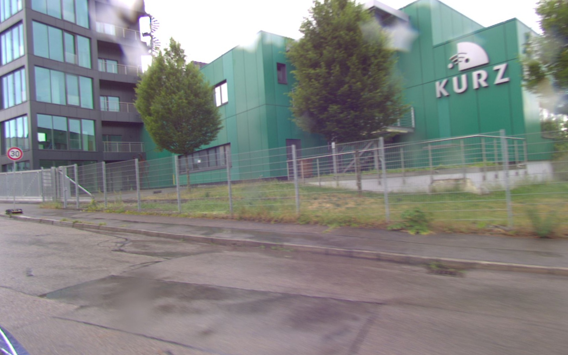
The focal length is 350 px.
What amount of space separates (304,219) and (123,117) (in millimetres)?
33955

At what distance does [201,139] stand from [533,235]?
14.9m

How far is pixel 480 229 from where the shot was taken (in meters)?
7.49

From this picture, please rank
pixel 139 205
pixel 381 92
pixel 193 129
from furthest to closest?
pixel 193 129 > pixel 139 205 > pixel 381 92

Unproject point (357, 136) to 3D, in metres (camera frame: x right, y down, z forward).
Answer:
(2.38, -1.28, 11.33)

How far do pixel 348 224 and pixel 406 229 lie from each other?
1.44 metres

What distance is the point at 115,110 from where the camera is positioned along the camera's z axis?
37.3 metres

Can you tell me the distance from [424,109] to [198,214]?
11.9 metres

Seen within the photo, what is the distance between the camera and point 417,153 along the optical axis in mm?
14388

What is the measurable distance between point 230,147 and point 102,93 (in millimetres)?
23861

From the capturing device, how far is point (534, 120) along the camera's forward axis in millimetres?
14648

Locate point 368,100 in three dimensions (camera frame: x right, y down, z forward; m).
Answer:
(2.59, -2.30, 10.66)

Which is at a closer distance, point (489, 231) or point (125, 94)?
point (489, 231)

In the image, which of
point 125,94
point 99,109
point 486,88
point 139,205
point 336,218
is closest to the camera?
point 336,218

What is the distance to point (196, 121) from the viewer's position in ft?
57.2

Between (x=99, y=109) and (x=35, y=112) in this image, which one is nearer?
(x=35, y=112)

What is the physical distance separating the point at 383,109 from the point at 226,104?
1309cm

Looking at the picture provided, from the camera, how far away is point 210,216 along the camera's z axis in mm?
11570

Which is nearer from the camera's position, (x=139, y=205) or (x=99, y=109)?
(x=139, y=205)

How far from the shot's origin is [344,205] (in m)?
10.9

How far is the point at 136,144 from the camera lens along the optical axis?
3838 cm

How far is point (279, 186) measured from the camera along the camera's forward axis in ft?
52.8

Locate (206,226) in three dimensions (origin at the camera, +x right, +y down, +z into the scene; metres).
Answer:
(-2.25, 1.37, 10.15)
